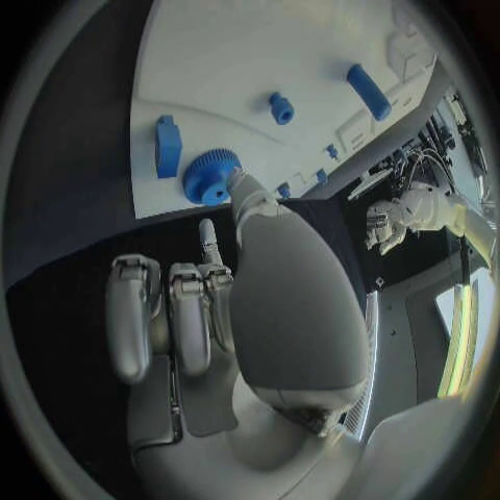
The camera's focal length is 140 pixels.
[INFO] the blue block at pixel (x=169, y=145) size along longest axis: 3 cm
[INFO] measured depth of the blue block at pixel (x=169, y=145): 6 cm
